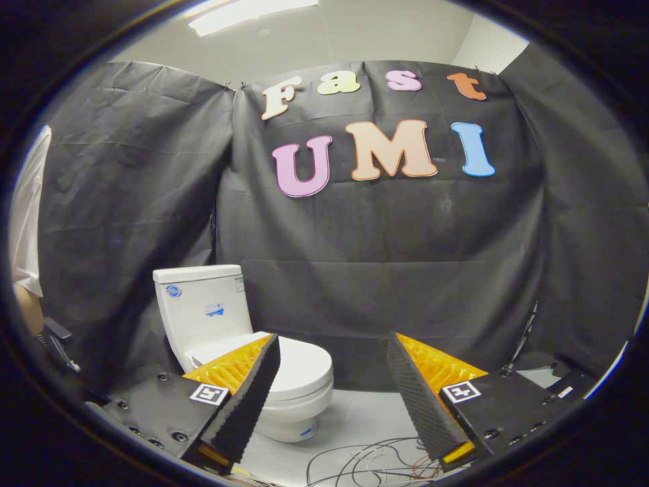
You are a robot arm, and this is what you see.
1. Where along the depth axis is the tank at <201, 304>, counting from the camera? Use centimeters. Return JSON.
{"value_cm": 66.3}
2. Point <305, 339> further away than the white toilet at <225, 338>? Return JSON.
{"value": true}
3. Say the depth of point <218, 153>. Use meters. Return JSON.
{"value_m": 1.000}
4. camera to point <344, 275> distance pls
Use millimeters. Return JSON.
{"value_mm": 897}
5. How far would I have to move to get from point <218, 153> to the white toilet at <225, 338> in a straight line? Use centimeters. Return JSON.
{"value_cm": 101.9}
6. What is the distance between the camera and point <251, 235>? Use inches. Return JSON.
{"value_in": 40.9}
